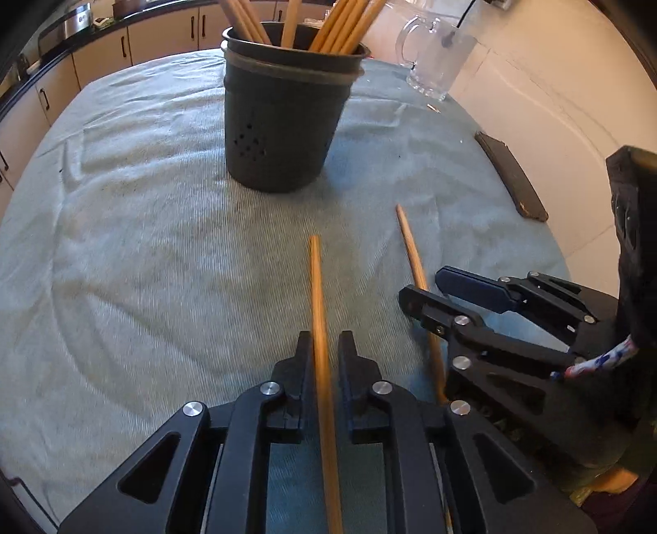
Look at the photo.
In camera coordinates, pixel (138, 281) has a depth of 118 millimeters.
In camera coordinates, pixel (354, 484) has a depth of 101 millimeters.
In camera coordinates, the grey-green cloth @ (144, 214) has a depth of 135 millimeters.
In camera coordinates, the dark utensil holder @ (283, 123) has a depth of 114 millimeters.
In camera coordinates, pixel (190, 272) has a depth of 129 millimeters.
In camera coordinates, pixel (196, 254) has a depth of 134 millimeters.
